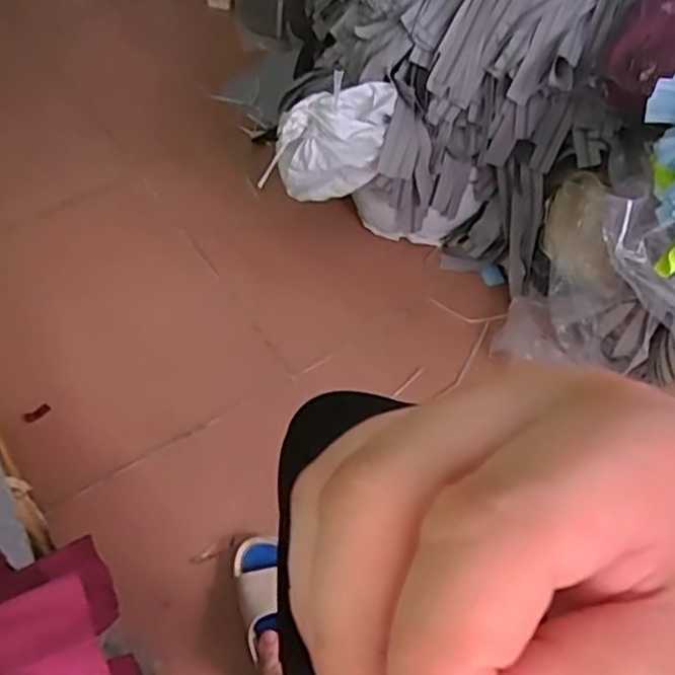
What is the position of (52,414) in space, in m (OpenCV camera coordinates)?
(-0.448, 0.120, 1.090)

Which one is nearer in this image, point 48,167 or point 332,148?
point 332,148

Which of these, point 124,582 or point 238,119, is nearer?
point 124,582

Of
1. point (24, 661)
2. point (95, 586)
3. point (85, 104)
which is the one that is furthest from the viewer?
point (85, 104)

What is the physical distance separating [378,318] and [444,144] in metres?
0.313

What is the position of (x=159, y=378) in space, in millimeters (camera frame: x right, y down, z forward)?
(-295, 68, 1152)

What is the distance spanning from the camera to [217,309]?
121.4 centimetres

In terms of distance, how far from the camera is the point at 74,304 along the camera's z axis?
3.987 feet

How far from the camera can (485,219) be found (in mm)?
1241

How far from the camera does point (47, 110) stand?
4.595ft

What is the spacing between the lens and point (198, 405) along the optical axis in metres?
1.115

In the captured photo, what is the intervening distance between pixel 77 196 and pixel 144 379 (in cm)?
42.1

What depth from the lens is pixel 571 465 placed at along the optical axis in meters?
0.119

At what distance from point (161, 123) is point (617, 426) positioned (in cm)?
143.3

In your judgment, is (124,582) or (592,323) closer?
(124,582)

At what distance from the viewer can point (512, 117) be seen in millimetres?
1129

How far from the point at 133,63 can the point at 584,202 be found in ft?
3.188

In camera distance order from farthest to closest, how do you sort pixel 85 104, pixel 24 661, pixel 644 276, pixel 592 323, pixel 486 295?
pixel 85 104, pixel 486 295, pixel 592 323, pixel 644 276, pixel 24 661

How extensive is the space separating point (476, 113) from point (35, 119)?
2.866 feet

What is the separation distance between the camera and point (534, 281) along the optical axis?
123.6cm

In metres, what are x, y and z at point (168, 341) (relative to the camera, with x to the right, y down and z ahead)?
(-0.290, 0.006, 1.193)

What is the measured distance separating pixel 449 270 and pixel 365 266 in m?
0.169

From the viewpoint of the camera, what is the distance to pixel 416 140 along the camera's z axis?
1133mm
